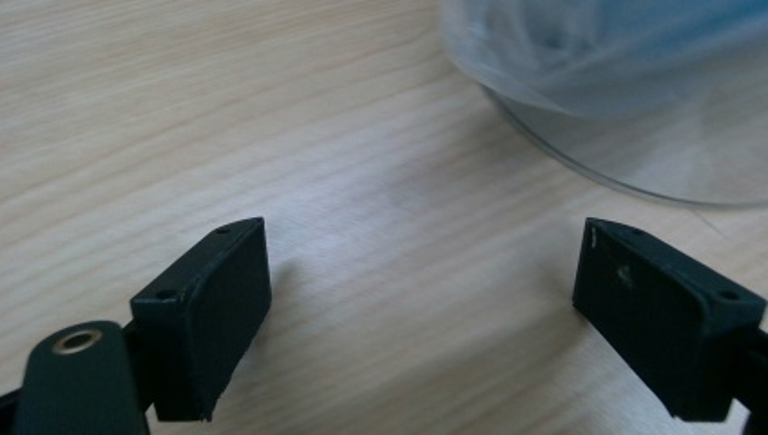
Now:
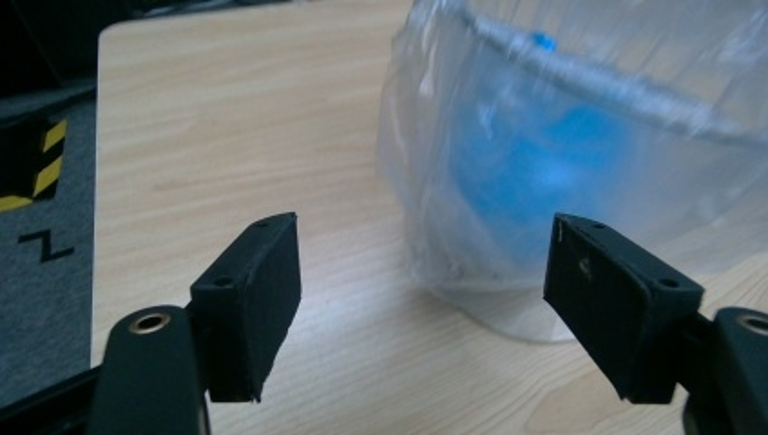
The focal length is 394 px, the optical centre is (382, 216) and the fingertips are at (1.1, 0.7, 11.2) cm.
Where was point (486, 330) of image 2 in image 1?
[607, 191]
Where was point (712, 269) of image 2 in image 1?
out of view
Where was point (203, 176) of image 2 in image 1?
out of view
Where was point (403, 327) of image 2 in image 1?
[443, 191]
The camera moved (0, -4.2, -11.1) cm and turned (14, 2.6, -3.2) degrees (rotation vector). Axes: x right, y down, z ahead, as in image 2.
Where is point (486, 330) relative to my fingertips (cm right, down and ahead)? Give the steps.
In image 1: (607, 191)
Lens distortion: small
Corrected for the turn = (607, 191) rotated by (-14, -2.6, 3.2) degrees = (586, 300)
Parallax in x = 586 − 486 = 100 px
Pixels from centre = 586 − 382 = 204 px
Depth = (focal length × move right − pixels from centre × move ahead) / parallax = (394 × 0 − 204 × (-11.1)) / 100 = (0 − (-2264.4)) / 100 = 2264.4 / 100 = 22.6 cm
Right of the camera = (x − centre x) × depth / focal length = (486 − 382) × 22.6 / 394 = 6.0 cm
Down from the camera = (y − centre y) × depth / focal length = (330 − 216) × 22.6 / 394 = 6.5 cm
From the fingertips = (right, down, depth) − fingertips = (6.0, 6.5, 22.6) − (1.1, 0.7, 11.2) = (4.9, 5.8, 11.4) cm
Is that point where the fingertips would close? no
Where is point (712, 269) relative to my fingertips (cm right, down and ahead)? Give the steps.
In image 1: out of view, so can't triangulate
Depth by eye ≈ 25.3 cm
Right of the camera ≈ 21.5 cm
Down from the camera ≈ 3.4 cm
From the fingertips = (right, down, depth) − fingertips = (21.5, 3.4, 25.3) − (1.1, 0.7, 11.2) = (20.4, 2.7, 14.1) cm
Is that point where the fingertips would close? no
